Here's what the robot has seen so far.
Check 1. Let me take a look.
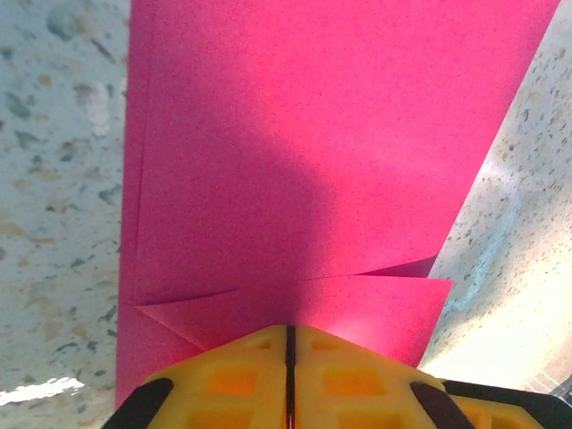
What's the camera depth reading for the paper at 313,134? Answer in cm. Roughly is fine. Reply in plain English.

About 7 cm.

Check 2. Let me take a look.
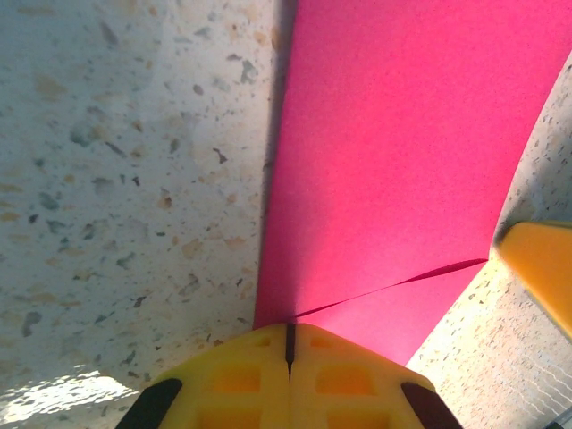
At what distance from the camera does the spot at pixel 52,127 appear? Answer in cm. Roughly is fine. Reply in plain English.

It's about 5 cm away.

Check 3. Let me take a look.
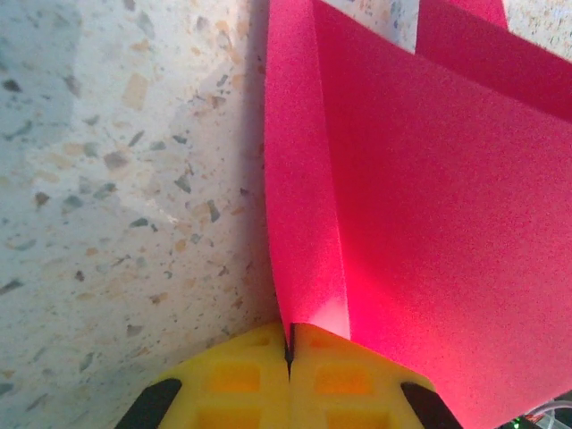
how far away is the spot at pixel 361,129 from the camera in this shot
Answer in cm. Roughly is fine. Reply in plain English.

Estimated at 7 cm.

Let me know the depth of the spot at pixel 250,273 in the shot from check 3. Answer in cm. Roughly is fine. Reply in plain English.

The spot at pixel 250,273 in the shot from check 3 sits about 8 cm away.

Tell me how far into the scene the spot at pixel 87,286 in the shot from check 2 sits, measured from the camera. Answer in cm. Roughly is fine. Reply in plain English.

6 cm.

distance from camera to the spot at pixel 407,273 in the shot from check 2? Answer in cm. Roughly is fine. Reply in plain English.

It's about 11 cm away.

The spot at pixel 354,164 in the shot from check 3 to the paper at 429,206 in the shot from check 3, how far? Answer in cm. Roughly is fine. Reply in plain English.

Roughly 2 cm in a straight line.

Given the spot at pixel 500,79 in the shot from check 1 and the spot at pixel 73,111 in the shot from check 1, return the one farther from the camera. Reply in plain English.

I'd go with the spot at pixel 500,79 in the shot from check 1.

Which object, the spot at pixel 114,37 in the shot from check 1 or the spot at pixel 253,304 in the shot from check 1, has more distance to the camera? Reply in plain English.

The spot at pixel 253,304 in the shot from check 1 lies farther out.

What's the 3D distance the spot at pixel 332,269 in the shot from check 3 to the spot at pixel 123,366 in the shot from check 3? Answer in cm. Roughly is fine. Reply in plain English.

That's roughly 5 cm.

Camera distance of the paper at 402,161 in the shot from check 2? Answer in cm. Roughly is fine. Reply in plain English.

Somewhere near 9 cm.

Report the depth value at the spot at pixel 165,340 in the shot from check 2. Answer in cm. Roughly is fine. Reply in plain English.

About 7 cm.

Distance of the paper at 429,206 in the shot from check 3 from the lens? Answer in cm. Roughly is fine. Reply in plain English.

Roughly 7 cm from the viewpoint.

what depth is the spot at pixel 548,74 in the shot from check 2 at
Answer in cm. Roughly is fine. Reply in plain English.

Maybe 10 cm.

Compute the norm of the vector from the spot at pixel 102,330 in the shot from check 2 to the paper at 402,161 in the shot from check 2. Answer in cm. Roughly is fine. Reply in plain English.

Close to 8 cm.

